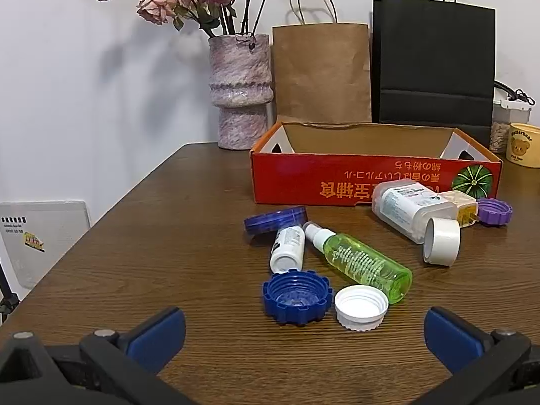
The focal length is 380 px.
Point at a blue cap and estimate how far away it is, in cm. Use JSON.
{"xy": [295, 298], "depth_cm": 28.6}
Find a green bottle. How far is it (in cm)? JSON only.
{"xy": [345, 253], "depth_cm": 32.2}
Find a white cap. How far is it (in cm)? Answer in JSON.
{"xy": [442, 232], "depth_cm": 32.6}
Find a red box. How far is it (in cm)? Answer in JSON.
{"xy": [300, 162], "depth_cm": 46.0}
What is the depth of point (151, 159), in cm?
88.6
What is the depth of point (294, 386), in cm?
22.2
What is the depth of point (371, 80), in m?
0.762
